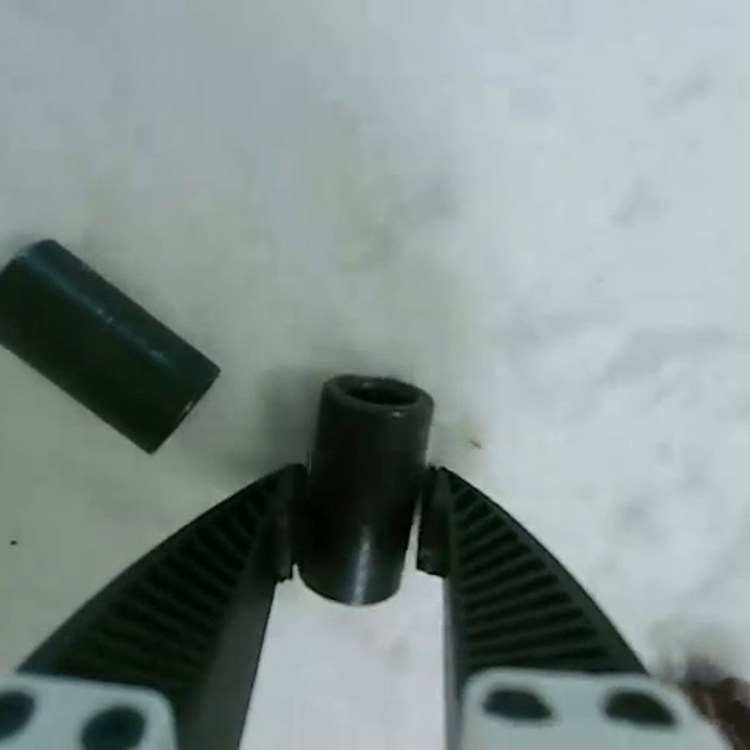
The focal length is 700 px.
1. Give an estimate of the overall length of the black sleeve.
4.0 centimetres
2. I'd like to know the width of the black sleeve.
1.9 centimetres
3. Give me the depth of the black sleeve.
11.7 centimetres
